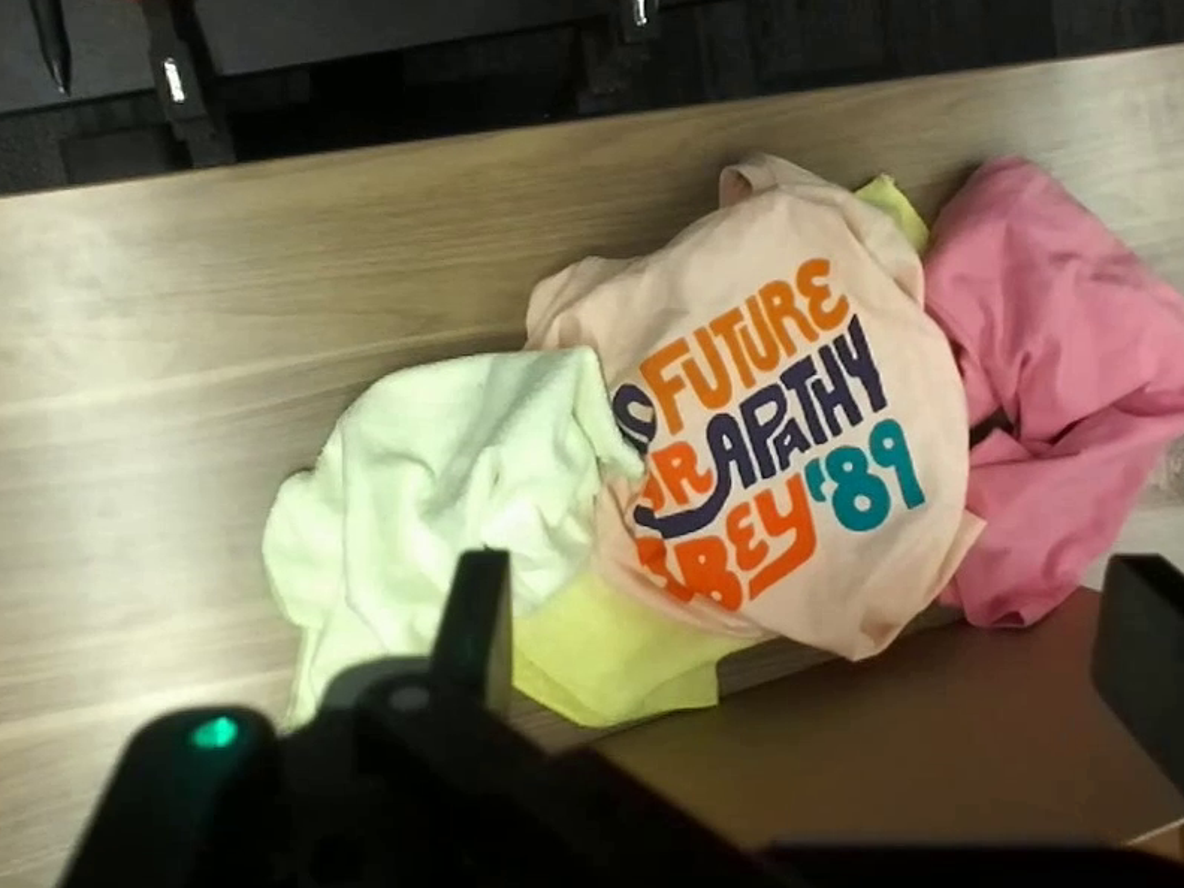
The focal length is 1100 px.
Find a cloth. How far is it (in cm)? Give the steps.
Location: (1092, 378)
Edges: (1066, 191), (1087, 566)
Span in the image = sqrt((1087 - 1066)^2 + (566 - 191)^2) = 376 px
Actual span: about 24.6 cm
Distance = focal length * actual span / span in the image = 1100 * 24.6 / 376 = 72.0 cm
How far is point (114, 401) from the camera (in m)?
0.595
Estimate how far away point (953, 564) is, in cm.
64.8
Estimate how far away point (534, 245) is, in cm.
63.5
